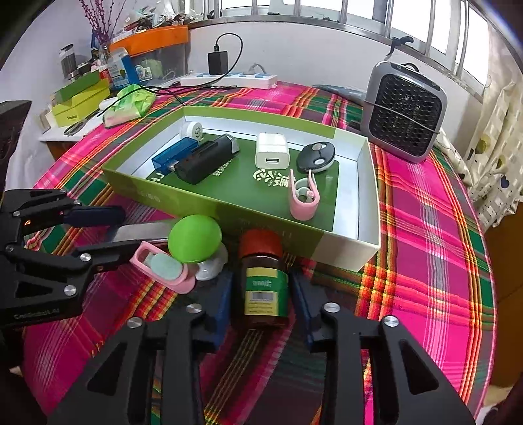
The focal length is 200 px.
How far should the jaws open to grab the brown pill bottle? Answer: approximately 25 millimetres
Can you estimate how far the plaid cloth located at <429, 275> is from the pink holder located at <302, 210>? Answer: approximately 131 millimetres
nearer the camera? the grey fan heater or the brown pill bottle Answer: the brown pill bottle
